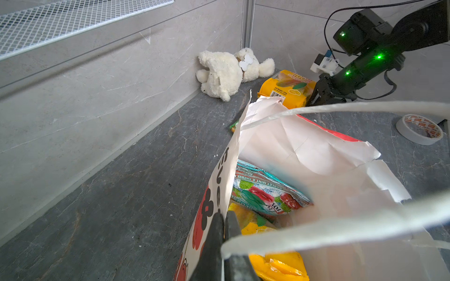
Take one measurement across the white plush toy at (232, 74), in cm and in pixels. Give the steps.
Physical size ≈ 28.8 cm
Endpoints: (196, 77), (273, 71)
Apparent size = √((273 - 196)² + (77 - 71)²) = 77 px
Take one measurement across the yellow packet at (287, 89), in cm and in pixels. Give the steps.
Physical size ≈ 13.5 cm
Endpoints: (265, 81), (309, 97)
Apparent size = √((309 - 265)² + (97 - 81)²) = 47 px
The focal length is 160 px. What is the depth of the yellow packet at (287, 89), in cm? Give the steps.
Distance = focal length · physical size / apparent size = 160 · 13.5 / 47 = 46.0 cm
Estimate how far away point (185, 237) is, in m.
0.317
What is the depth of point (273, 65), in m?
0.587
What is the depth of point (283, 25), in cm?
61.5
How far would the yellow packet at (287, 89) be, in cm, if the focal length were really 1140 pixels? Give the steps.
Distance = focal length · physical size / apparent size = 1140 · 13.5 / 47 = 327.4 cm
